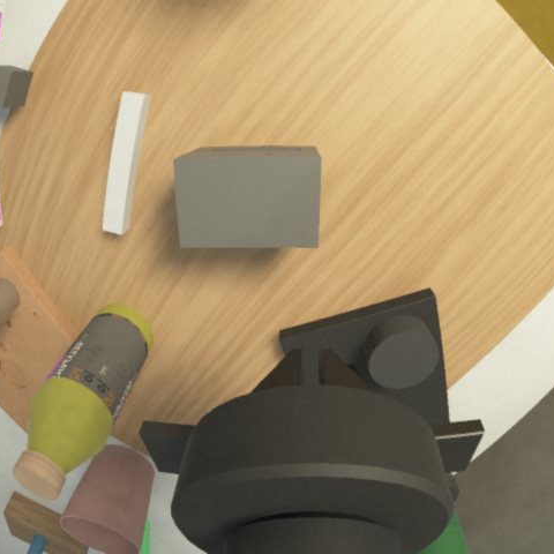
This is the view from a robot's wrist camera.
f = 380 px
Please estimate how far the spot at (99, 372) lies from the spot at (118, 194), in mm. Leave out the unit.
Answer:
117
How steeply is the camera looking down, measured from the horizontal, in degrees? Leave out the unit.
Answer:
65
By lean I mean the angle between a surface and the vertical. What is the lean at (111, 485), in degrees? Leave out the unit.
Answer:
5
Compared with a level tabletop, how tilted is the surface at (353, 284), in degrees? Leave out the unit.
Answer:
0
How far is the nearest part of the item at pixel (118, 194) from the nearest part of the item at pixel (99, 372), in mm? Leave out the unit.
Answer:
65
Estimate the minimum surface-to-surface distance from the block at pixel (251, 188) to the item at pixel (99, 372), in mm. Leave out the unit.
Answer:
98
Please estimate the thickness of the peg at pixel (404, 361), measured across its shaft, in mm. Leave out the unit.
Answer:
53
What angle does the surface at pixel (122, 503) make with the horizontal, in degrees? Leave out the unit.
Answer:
86
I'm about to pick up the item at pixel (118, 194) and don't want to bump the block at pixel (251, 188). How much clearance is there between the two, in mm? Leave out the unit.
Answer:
41
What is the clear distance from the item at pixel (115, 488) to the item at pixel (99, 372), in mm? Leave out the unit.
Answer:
125
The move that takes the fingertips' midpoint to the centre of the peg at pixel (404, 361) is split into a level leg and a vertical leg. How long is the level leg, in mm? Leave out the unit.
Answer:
103
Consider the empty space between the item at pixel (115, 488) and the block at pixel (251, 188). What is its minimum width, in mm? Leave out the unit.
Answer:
274
